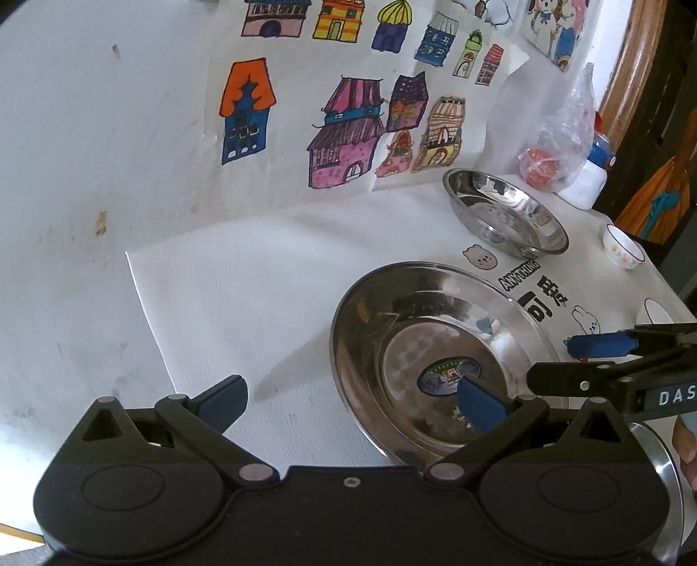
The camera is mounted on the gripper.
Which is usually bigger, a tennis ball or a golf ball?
A tennis ball is bigger than a golf ball.

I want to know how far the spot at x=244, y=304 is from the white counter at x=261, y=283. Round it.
Approx. 2 centimeters

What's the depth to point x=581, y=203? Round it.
Approx. 48 centimeters

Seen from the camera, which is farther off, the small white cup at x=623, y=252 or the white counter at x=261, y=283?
The small white cup

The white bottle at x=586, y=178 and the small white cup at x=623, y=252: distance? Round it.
Approx. 18 centimeters

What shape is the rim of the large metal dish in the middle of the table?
Round

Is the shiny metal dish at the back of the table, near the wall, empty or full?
Empty

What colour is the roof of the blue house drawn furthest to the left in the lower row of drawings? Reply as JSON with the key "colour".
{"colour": "orange"}

